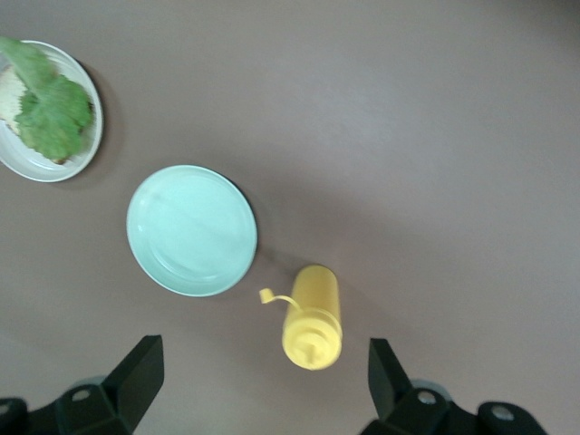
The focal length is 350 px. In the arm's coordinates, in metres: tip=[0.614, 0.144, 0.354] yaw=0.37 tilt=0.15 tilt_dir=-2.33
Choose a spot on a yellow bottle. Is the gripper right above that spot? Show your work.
Yellow bottle: at (313, 331)
Where the gripper would land: (314, 216)
Gap right in the image ≈ 0.009 m
Gap up in the image ≈ -0.091 m
Image right, in the arm's axes = (cos(yaw), sin(yaw)) = (cos(0.37), sin(0.37)) = (0.932, 0.362)
Image up, in the arm's axes = (-sin(yaw), cos(yaw)) = (-0.362, 0.932)
Move = gap right × image right + gap up × image up = 0.009 × (0.932, 0.362) + (-0.091) × (-0.362, 0.932) = (0.041, -0.082) m
New position = tip + move = (0.614, 0.144) + (0.041, -0.082) = (0.655, 0.062) m
Distance to move = √(0.041² + (-0.082)²) = 0.092 m
Lined up (within 0.02 m)? 0.092 ≥ 0.02, so no
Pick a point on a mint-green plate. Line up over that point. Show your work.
Mint-green plate: at (192, 233)
Where the gripper would land: (314, 216)
Gap right in the image ≈ -0.185 m
Gap up in the image ≈ -0.027 m
Image right, in the arm's axes = (cos(yaw), sin(yaw)) = (cos(0.37), sin(0.37)) = (0.932, 0.362)
Image up, in the arm's axes = (-sin(yaw), cos(yaw)) = (-0.362, 0.932)
Move = gap right × image right + gap up × image up = -0.185 × (0.932, 0.362) + (-0.027) × (-0.362, 0.932) = (-0.163, -0.092) m
New position = tip + move = (0.614, 0.144) + (-0.163, -0.092) = (0.451, 0.052) m
Distance to move = √((-0.163)² + (-0.092)²) = 0.187 m
Already lined up (within 0.02 m)? 0.187 ≥ 0.02, so no
